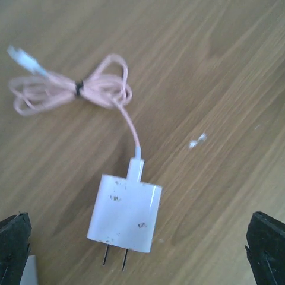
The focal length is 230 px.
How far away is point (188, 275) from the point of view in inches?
6.23

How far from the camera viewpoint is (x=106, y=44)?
21.7 cm

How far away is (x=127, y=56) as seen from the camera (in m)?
0.212

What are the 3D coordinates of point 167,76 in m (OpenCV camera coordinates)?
(0.021, -0.057, 0.204)

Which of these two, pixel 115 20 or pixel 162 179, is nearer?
pixel 162 179

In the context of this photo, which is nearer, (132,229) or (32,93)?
(132,229)

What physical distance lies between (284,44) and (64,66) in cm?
19.7

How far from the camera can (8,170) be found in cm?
18.5

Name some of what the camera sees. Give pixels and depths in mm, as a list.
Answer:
- white charger [125, 214]: 146 mm

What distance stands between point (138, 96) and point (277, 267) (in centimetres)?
15.4

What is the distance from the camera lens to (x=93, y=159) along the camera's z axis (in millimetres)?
185

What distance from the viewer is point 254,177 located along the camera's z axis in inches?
6.92

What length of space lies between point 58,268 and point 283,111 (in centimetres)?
21.0

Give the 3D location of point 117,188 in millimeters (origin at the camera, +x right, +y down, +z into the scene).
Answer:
(-16, 30, 151)

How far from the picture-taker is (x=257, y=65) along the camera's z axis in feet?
0.666

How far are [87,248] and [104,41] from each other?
0.589 ft

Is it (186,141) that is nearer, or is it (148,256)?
(148,256)

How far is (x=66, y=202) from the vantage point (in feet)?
0.578
